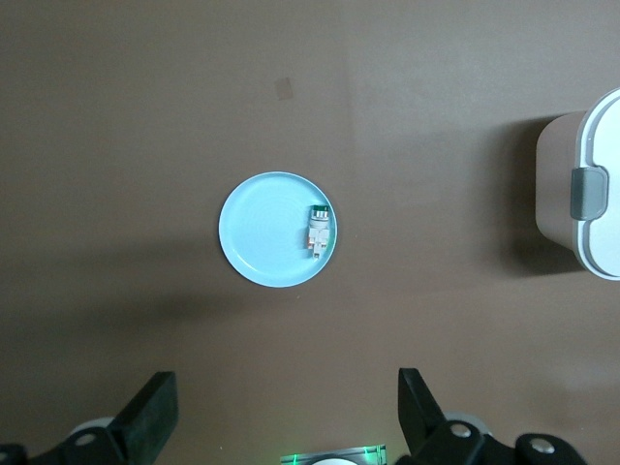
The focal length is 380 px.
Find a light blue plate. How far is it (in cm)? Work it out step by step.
Position in the image: (265, 212)
Edge pixels: (219, 229), (336, 229)
Apparent size = 336 - 219 = 117 px
Actual size ≈ 18.4 cm
Depth = focal length * actual size / apparent size = 380 * 18.4 / 117 = 59.8 cm
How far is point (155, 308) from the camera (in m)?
0.622
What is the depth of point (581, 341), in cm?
65.1
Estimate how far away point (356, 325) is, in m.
0.636
